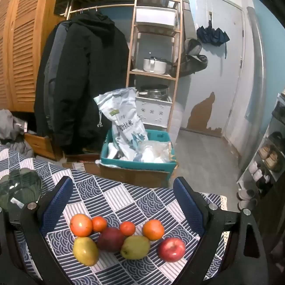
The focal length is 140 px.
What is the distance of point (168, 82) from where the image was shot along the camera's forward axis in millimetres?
965

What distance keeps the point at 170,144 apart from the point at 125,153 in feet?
0.706

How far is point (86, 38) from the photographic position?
0.474m

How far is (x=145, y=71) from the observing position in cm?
75.1

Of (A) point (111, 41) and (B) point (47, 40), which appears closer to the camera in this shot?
(B) point (47, 40)

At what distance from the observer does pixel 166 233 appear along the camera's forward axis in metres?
0.333

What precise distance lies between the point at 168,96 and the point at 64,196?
863 mm

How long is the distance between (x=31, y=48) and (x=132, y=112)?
0.751 meters

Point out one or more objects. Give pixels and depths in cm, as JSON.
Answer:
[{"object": "green mango", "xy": [134, 246], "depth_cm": 24.5}, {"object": "dark red apple", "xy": [110, 239], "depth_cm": 24.8}, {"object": "yellow mango", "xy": [85, 251], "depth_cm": 20.9}]

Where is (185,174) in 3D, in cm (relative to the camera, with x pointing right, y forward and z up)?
(36.8, 108.0, -26.7)

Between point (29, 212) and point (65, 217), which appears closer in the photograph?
point (29, 212)

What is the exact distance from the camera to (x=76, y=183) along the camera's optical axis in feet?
1.319

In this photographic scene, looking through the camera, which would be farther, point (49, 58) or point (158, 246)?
point (49, 58)

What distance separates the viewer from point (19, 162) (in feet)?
1.331

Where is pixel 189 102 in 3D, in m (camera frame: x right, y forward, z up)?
(0.586, 1.526, 0.480)

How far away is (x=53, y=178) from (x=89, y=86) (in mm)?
454

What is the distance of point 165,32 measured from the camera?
2.254 ft

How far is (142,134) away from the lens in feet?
2.414
